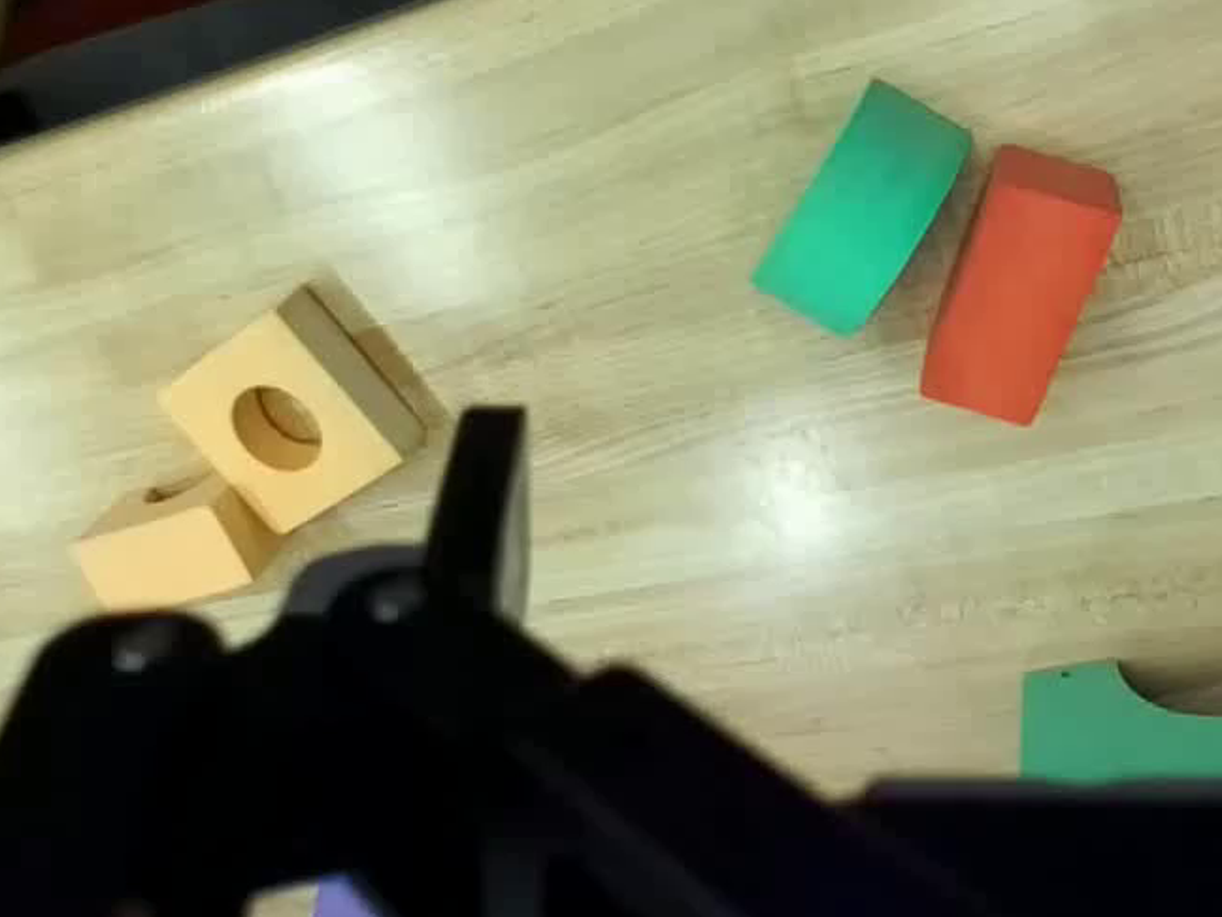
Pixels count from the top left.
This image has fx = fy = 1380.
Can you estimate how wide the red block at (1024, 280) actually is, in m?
It measures about 0.040 m.

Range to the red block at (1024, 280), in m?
Maybe 0.413 m.

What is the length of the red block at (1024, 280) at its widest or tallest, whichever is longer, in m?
Estimated 0.082 m.

